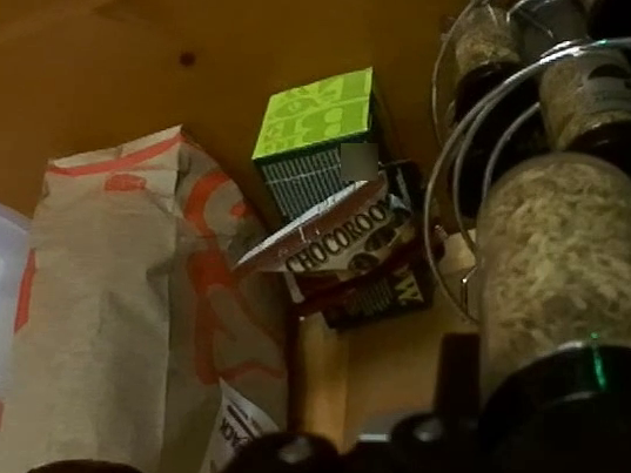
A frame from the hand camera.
the green box at column 320, row 114 distance to camera ... 51 centimetres
the spot at pixel column 93, row 146 distance to camera ... 61 centimetres
the spot at pixel column 7, row 164 distance to camera ... 63 centimetres
the spot at pixel column 328, row 252 distance to camera ... 48 centimetres
the spot at pixel column 279, row 240 distance to camera ... 48 centimetres
the spot at pixel column 570, row 242 distance to camera ... 17 centimetres
distance from the spot at pixel column 328, row 252 to the green box at column 320, row 114 ... 9 centimetres
depth reading for the spot at pixel column 272, row 26 ... 55 centimetres
